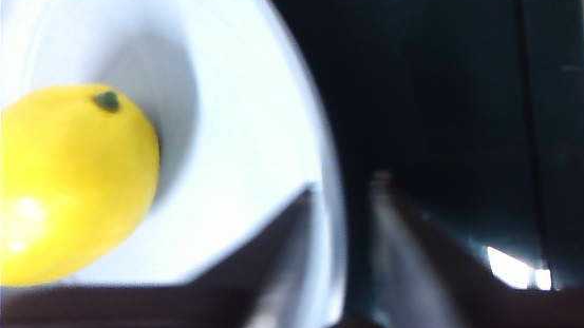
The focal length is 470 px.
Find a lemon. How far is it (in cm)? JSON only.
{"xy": [62, 177], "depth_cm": 13.1}
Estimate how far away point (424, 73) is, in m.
0.13
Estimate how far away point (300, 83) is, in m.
0.13
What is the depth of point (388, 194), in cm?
11.9
